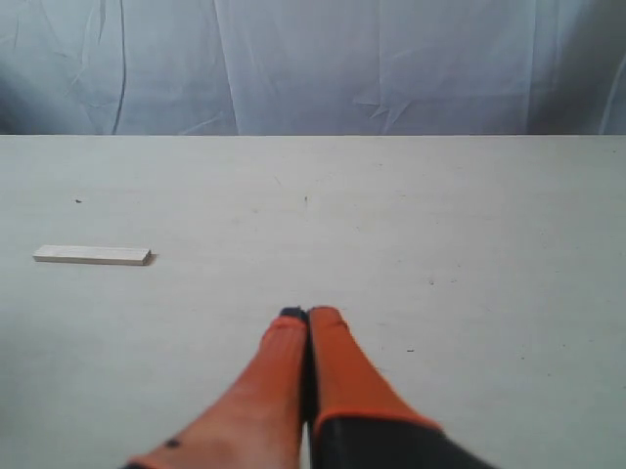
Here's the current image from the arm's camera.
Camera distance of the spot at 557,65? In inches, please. Approximately 27.5 inches
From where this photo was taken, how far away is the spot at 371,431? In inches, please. Approximately 2.7 inches
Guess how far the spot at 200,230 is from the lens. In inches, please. Approximately 19.6 inches
